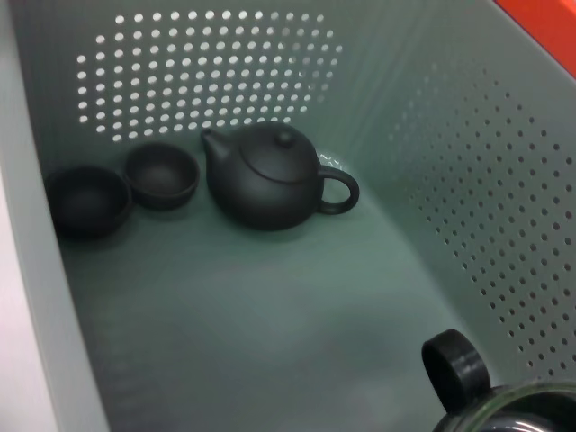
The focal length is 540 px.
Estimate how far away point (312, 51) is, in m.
0.356
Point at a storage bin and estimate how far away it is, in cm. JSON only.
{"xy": [214, 324], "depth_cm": 31.1}
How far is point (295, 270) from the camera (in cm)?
35.0
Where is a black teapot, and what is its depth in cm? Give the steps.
Location: (266, 175)
Endpoints: (208, 183), (335, 168)
Apparent size = sqrt((335 - 208)^2 + (183 - 168)^2) = 128 px
Physical size: about 8.6 cm
Distance = focal length * physical size / apparent size = 540 * 8.6 / 128 = 36.3 cm
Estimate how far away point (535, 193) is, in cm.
30.2
